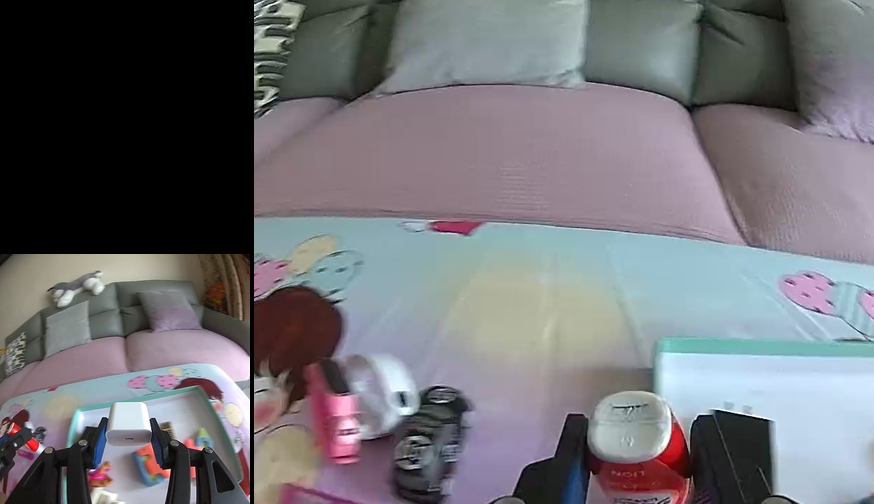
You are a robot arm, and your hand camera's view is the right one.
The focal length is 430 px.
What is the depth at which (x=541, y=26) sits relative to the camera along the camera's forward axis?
2.429 feet

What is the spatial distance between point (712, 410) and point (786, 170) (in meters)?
0.450

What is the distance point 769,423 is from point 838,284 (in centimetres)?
21.3

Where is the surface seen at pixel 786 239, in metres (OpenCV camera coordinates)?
(0.253, -0.020, 0.449)

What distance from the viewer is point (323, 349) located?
280 mm

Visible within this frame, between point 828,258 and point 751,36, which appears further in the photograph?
point 751,36

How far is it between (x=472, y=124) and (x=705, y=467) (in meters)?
0.599

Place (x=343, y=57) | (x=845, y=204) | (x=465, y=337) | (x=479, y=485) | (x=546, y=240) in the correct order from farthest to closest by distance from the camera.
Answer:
(x=343, y=57)
(x=845, y=204)
(x=546, y=240)
(x=465, y=337)
(x=479, y=485)

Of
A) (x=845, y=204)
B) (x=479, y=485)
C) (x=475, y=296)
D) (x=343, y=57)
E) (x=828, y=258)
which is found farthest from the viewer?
(x=343, y=57)

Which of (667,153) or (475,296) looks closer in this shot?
(475,296)

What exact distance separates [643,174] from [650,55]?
47.3 centimetres

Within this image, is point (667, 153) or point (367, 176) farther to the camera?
point (667, 153)

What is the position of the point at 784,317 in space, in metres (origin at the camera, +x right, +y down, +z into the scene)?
(0.174, 0.050, 0.308)

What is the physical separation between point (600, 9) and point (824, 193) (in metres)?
0.620

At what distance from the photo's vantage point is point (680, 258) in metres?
0.370

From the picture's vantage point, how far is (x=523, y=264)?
356mm

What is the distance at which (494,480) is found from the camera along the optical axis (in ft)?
0.696

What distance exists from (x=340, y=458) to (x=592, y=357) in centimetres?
17.4

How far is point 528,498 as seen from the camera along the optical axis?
0.078 metres

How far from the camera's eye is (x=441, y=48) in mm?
737

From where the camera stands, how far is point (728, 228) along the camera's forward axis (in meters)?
0.474

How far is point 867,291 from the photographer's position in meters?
0.338

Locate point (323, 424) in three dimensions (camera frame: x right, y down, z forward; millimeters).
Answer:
(-150, 95, 215)
